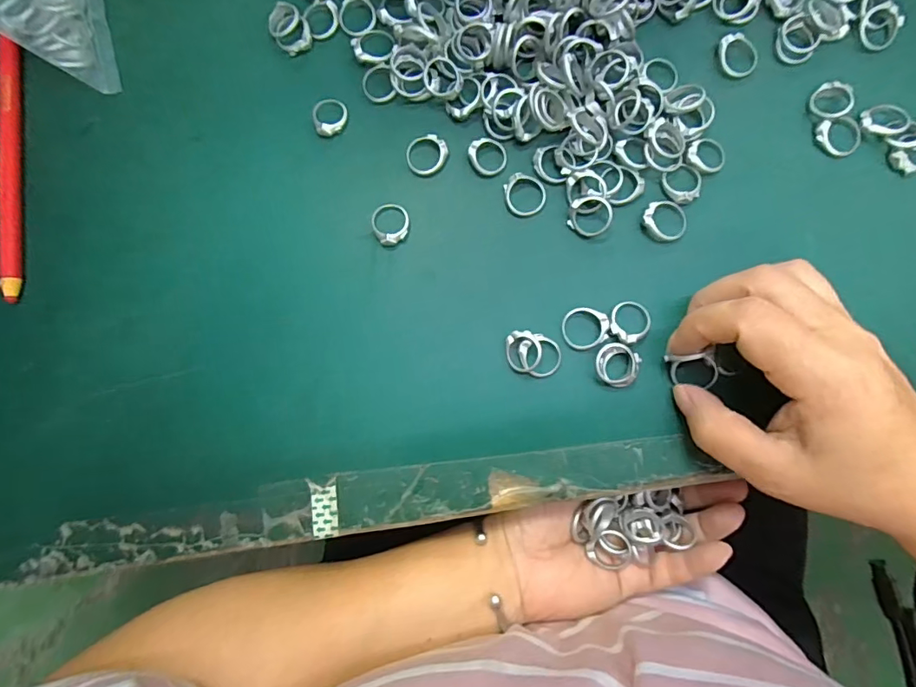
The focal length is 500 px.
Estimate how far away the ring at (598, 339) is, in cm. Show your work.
Endpoints: (561, 328), (608, 328)
Physical size ≈ 2.4 cm
Size in the image = 608 − 561 = 47 px
Distance = focal length × physical size / size in the image = 500 × 2.4 / 47 = 25.5 cm
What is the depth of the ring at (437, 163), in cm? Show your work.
Endpoints: (405, 154), (449, 154)
Physical size ≈ 2.3 cm
Size in the image = 449 − 405 = 44 px
Distance = focal length × physical size / size in the image = 500 × 2.3 / 44 = 26.1 cm
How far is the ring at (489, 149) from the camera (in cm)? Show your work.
Endpoints: (487, 137), (487, 177)
Physical size ≈ 2.1 cm
Size in the image = 177 − 137 = 40 px
Distance = focal length × physical size / size in the image = 500 × 2.1 / 40 = 26.2 cm
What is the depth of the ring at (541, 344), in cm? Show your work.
Endpoints: (541, 334), (541, 378)
Physical size ≈ 2.2 cm
Size in the image = 378 − 334 = 44 px
Distance = focal length × physical size / size in the image = 500 × 2.2 / 44 = 25.0 cm
